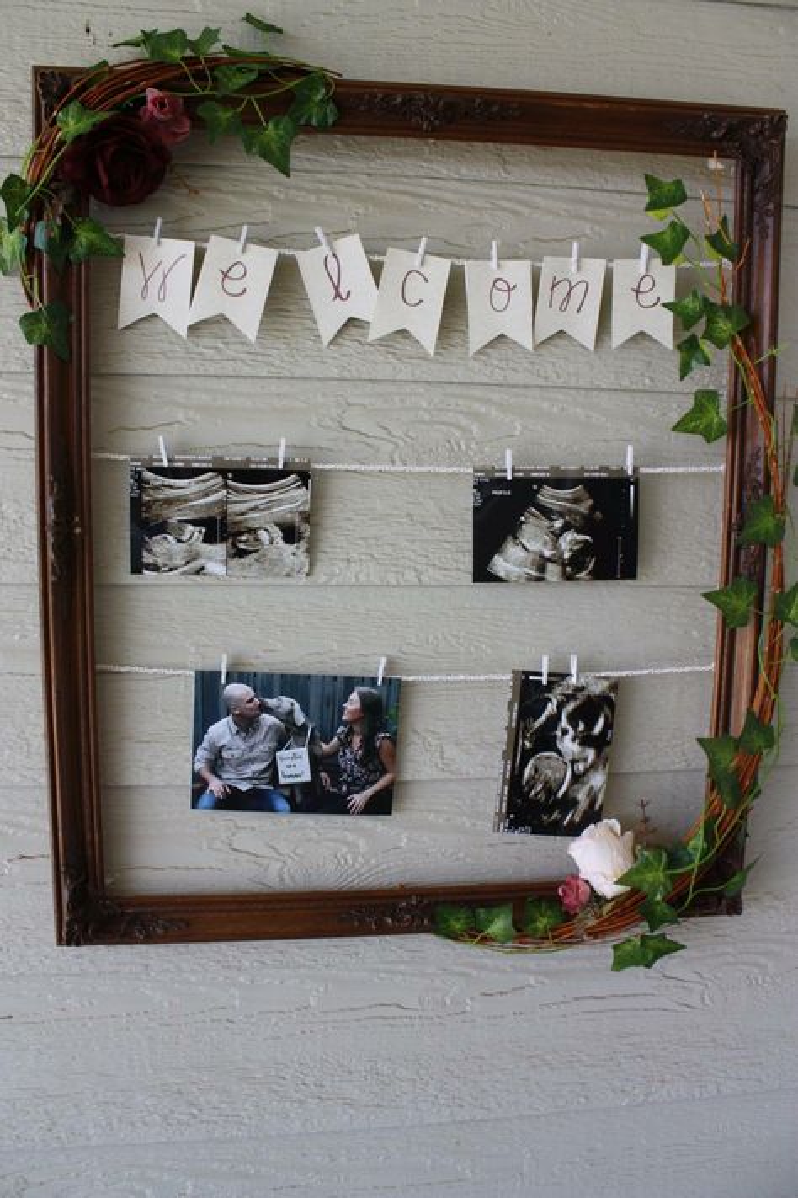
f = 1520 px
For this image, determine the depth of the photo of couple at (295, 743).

around 114.2 cm

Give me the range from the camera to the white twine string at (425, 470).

around 114.2 cm

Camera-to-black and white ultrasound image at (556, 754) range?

around 117.1 cm

